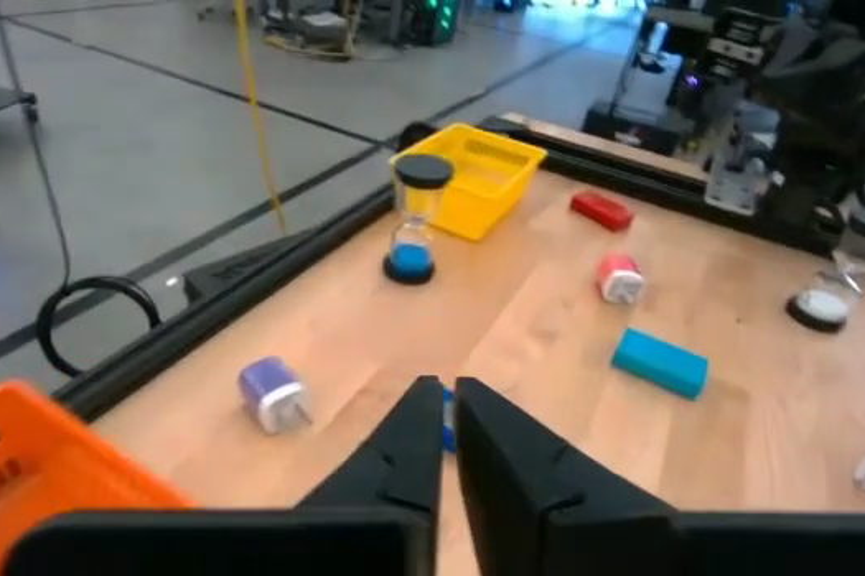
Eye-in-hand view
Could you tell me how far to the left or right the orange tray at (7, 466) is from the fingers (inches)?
Left 8.1 in.
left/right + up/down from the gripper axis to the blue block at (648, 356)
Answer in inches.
Right 6.8 in / down 4.5 in.
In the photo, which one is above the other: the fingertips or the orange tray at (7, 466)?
The fingertips.
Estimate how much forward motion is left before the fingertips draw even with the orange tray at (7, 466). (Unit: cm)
12.6 cm.
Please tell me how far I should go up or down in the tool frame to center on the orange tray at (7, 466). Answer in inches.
Down 4.5 in.
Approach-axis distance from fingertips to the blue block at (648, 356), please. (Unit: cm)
25.4 cm.
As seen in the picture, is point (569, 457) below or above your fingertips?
Below.
